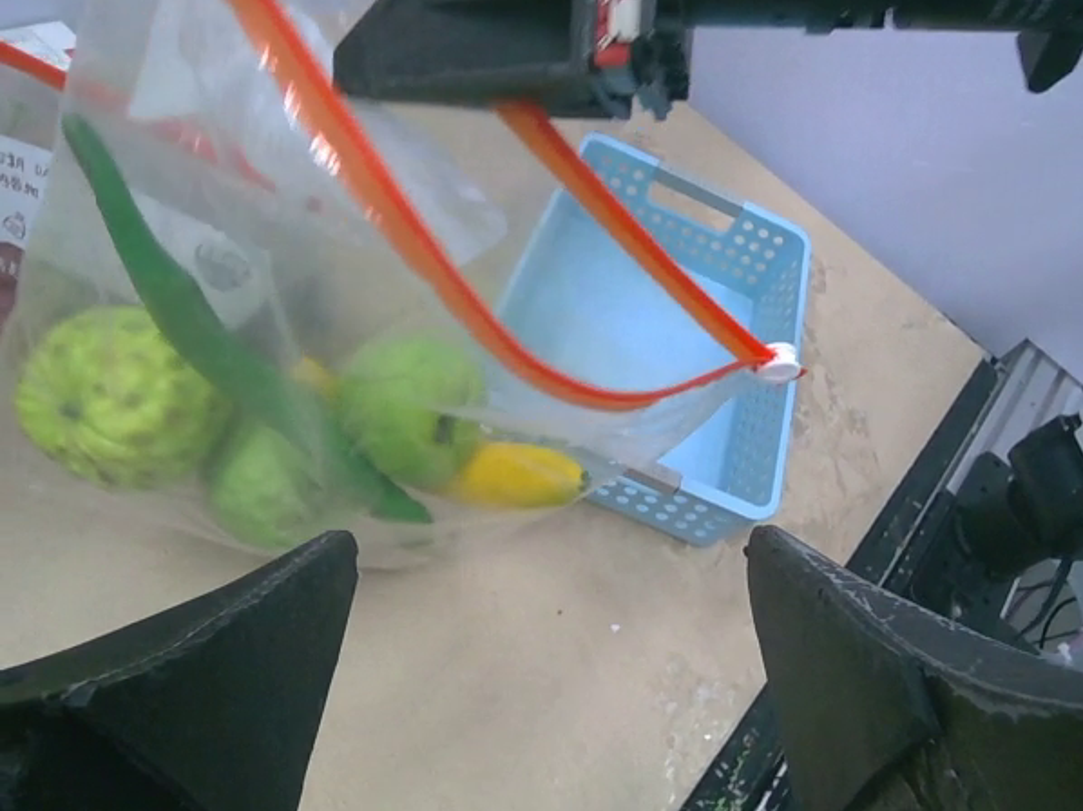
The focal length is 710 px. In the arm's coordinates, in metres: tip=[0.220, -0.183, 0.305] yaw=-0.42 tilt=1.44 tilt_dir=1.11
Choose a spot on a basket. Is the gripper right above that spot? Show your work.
Basket: at (743, 437)
Going straight down, the gripper lands at: (412, 767)
Error right in the picture ≈ 0.209 m
Error up in the picture ≈ 0.229 m
Picture right, in the arm's axes = (cos(yaw), sin(yaw)) = (cos(-0.42), sin(-0.42)) = (0.913, -0.408)
Picture up, in the arm's axes = (-sin(yaw), cos(yaw)) = (0.408, 0.913)
Move = error right · picture right + error up · picture up = 0.209 · (0.913, -0.408) + 0.229 · (0.408, 0.913) = (0.284, 0.124) m
New position = tip + move = (0.220, -0.183) + (0.284, 0.124) = (0.504, -0.059) m
Distance to move = √(0.284² + 0.124²) = 0.310 m
Lined up (within 0.02 m)? 0.310 ≥ 0.02, so no
